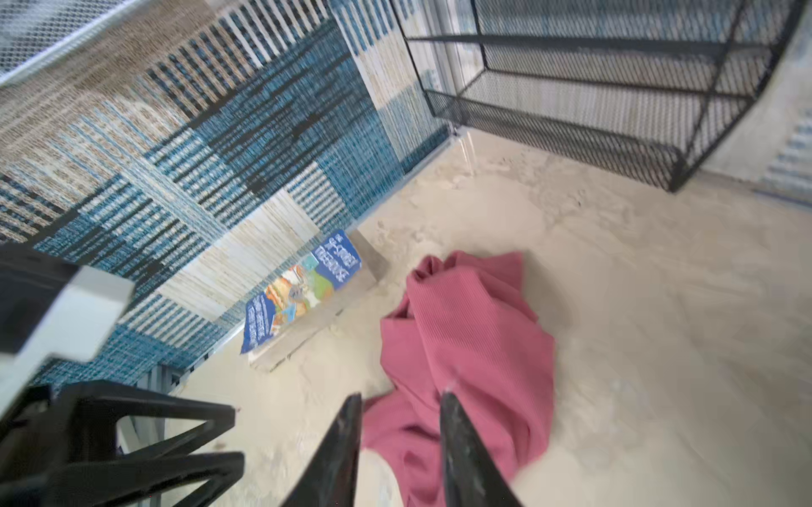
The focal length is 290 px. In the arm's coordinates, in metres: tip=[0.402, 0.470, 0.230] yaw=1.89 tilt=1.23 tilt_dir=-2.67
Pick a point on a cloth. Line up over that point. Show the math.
Cloth: at (465, 343)
Spot straight below the gripper: (494, 478)
Offset right in the picture ≈ 0.008 m (measured parallel to the ground, though from here the point appears left of the landing spot)
Offset up in the picture ≈ 0.069 m
Picture right, in the arm's axes = (cos(yaw), sin(yaw)) = (cos(1.89), sin(1.89)) = (-0.314, 0.949)
Picture up, in the arm's axes = (-sin(yaw), cos(yaw)) = (-0.949, -0.314)
Move = offset right × picture right + offset up × picture up = 0.008 × (-0.314, 0.949) + 0.069 × (-0.949, -0.314) = (-0.068, -0.014) m
Target = tip + move = (0.402, 0.470) + (-0.068, -0.014) = (0.334, 0.456) m
Length of the move = √((-0.068)² + (-0.014)²) = 0.069 m
Lined up to begin with (within 0.02 m)? 0.069 ≥ 0.02, so no
